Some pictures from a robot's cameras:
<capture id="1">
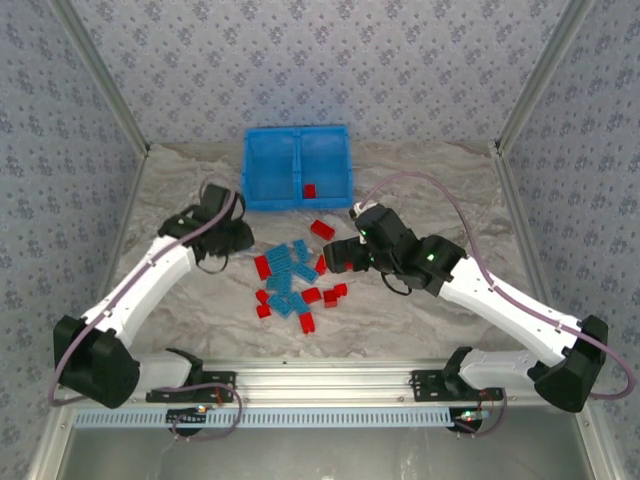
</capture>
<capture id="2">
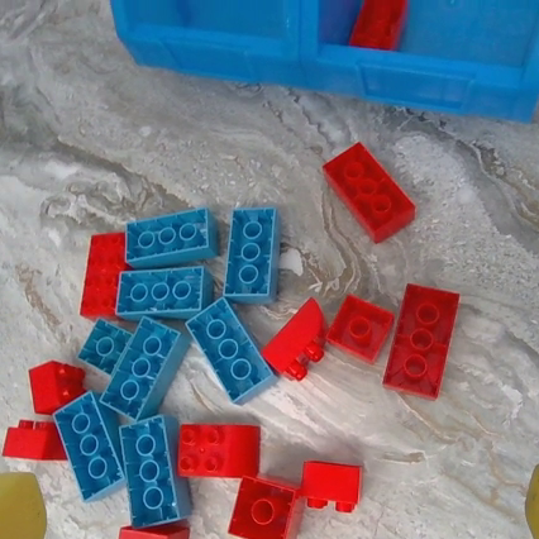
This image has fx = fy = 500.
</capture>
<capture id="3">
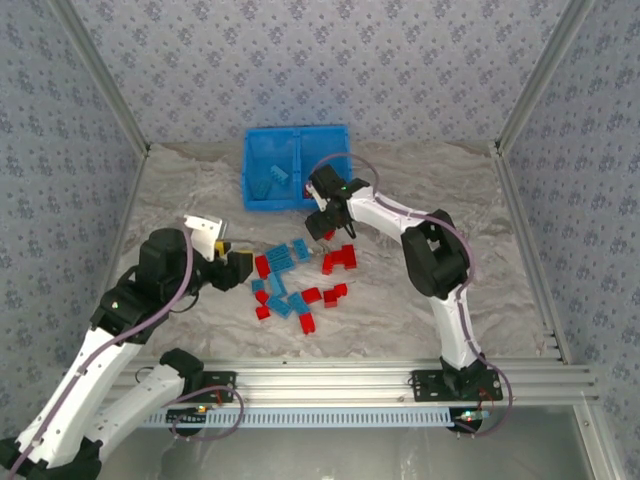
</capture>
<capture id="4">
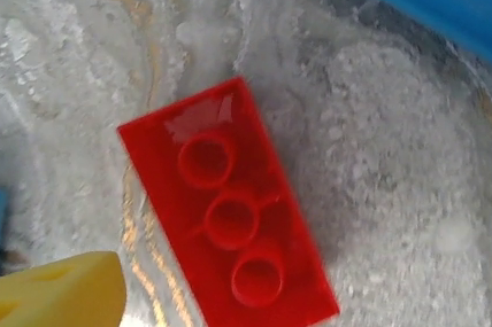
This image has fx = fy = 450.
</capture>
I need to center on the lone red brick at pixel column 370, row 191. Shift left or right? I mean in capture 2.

right

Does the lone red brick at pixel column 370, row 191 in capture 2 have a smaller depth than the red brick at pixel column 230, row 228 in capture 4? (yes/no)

no

